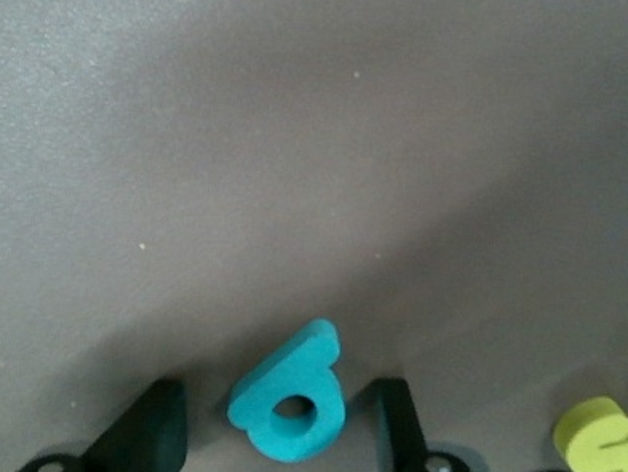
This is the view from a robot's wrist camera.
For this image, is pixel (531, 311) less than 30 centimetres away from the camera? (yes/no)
Yes.
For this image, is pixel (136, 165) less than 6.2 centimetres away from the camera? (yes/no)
No.
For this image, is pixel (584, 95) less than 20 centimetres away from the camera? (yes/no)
Yes.
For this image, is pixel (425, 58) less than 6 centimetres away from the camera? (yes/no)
No.
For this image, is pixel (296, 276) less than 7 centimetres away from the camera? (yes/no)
No.
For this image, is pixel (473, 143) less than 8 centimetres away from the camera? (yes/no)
No.
